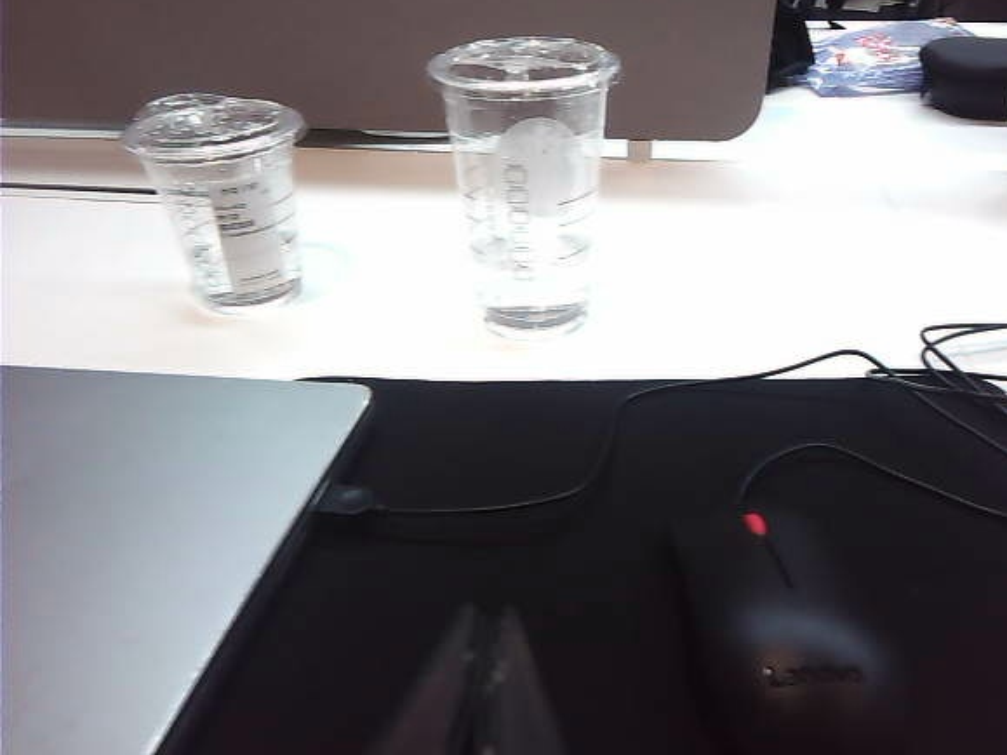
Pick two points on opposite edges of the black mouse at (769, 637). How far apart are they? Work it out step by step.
Actual size ~ 5.8 cm
Opposite edges: (693, 650), (879, 619)
Apparent size = sqrt((879 - 693)**2 + (650 - 619)**2) = 189 px
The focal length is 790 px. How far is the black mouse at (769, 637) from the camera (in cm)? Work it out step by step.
Depth = focal length * actual size / apparent size = 790 * 5.8 / 189 = 24.2 cm
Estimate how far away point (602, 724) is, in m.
0.24
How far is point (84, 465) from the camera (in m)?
0.32
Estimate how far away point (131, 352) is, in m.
0.45
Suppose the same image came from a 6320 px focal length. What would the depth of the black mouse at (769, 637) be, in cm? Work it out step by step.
Depth = focal length * actual size / apparent size = 6320 * 5.8 / 189 = 193.9 cm
